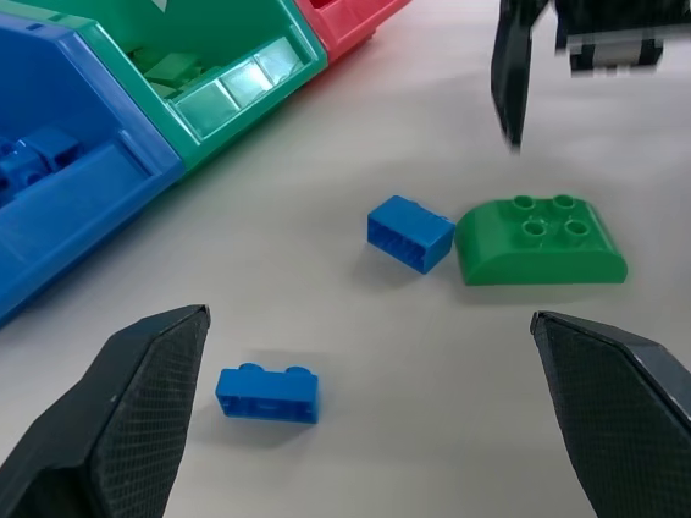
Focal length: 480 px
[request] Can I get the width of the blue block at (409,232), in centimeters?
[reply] 2.4 centimeters
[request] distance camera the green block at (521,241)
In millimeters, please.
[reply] 182 millimeters
